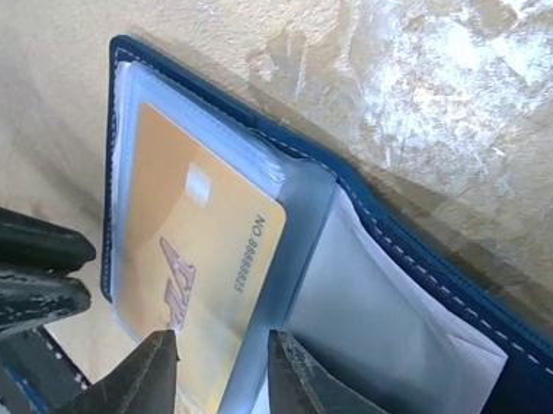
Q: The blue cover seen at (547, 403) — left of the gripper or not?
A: no
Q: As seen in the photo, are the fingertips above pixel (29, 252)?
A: no
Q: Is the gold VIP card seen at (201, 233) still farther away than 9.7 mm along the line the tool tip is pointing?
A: yes
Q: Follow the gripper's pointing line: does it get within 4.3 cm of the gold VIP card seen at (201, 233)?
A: yes
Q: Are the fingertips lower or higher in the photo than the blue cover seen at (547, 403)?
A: higher
